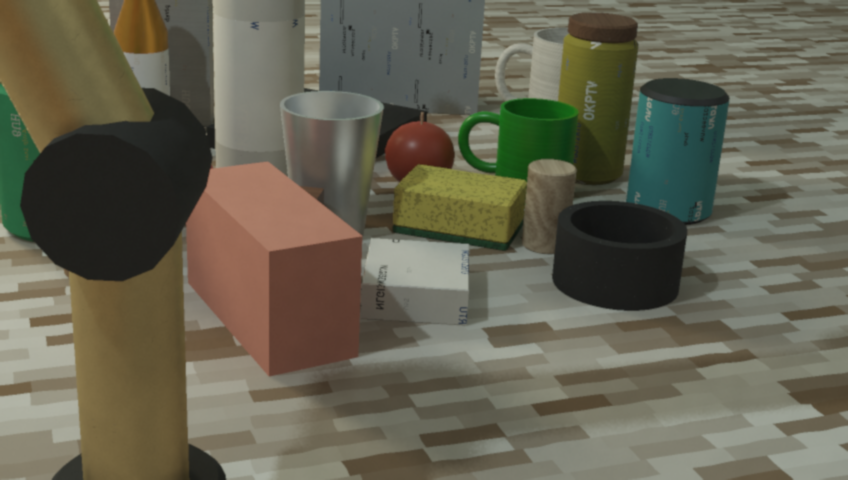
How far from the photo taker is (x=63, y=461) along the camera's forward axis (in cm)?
63.2

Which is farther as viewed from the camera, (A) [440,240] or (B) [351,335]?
(A) [440,240]

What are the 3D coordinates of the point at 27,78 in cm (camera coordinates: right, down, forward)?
(-15.5, -6.3, 46.2)

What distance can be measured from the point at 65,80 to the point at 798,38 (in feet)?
4.749

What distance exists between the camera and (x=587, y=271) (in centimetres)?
83.8

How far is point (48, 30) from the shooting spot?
1.495ft

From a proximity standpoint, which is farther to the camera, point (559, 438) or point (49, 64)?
point (559, 438)

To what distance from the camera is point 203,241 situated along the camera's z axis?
800 mm

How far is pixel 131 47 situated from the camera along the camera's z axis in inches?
42.19

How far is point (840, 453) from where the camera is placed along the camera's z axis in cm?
67.9

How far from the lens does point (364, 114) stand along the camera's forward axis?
0.936m

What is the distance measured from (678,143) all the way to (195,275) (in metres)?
0.407

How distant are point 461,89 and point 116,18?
0.360 metres

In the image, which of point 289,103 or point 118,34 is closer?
point 289,103

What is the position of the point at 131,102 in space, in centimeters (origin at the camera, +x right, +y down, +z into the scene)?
(-11.9, -5.6, 48.0)

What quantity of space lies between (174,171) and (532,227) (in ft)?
1.599

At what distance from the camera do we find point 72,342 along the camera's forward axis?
75.5 centimetres

